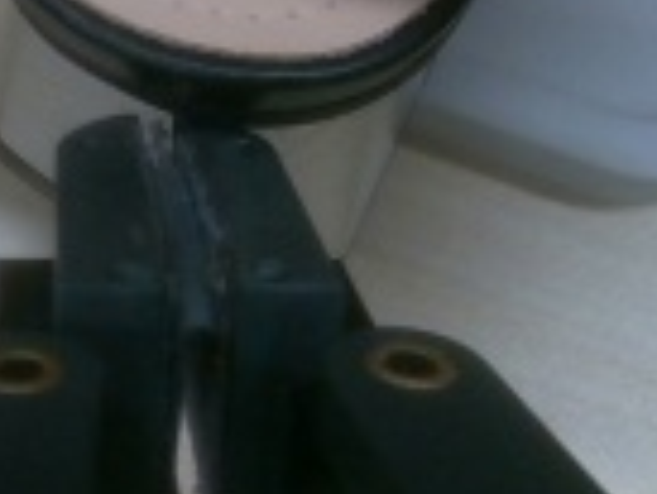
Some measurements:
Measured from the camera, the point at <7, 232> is 16.3 centimetres away.
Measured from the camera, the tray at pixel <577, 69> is 17.0 centimetres away.
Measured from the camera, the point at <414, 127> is 17.2 centimetres away.
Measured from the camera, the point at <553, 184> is 17.5 centimetres away.
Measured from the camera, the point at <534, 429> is 7.2 centimetres away.
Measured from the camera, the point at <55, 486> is 6.0 centimetres away.
